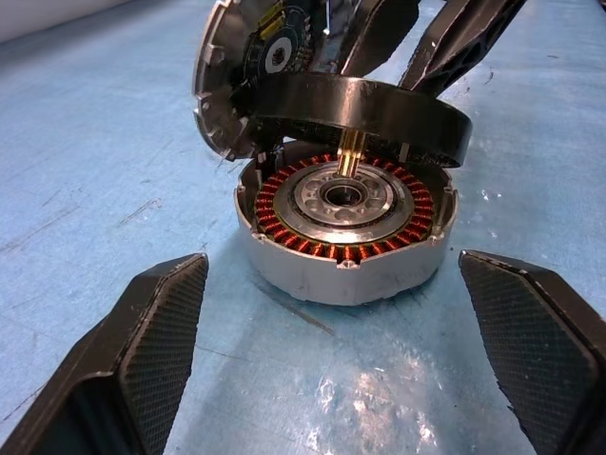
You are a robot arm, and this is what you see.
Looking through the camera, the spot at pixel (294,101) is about 0.12 m away.
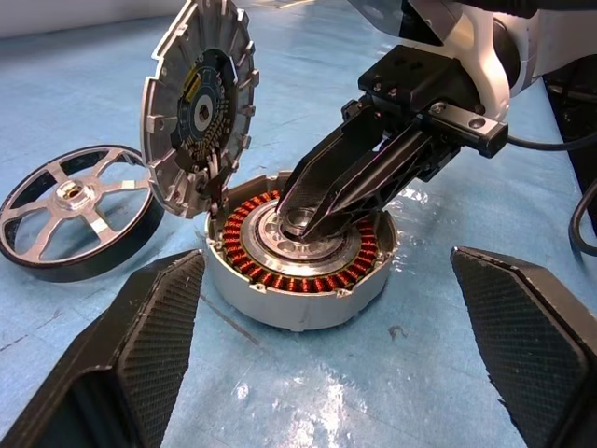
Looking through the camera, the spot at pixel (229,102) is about 0.17 m away.
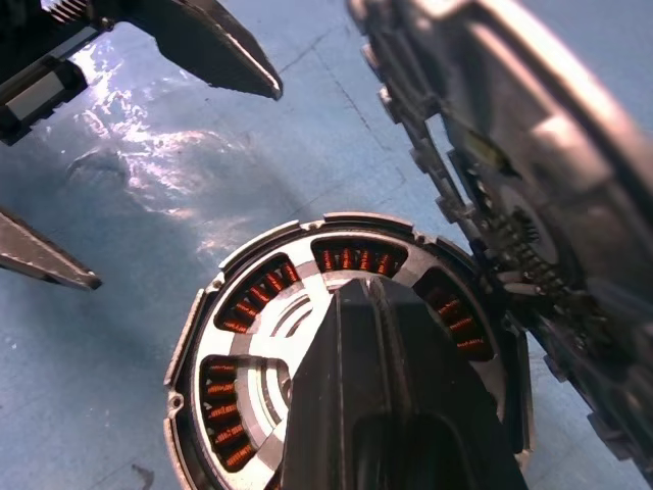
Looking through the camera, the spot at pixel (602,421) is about 0.07 m away.
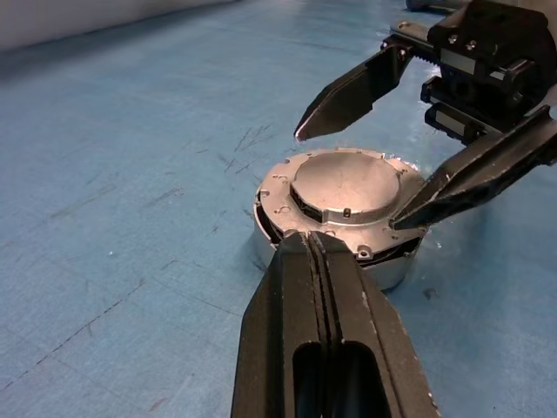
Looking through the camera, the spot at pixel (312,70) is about 0.44 m away.
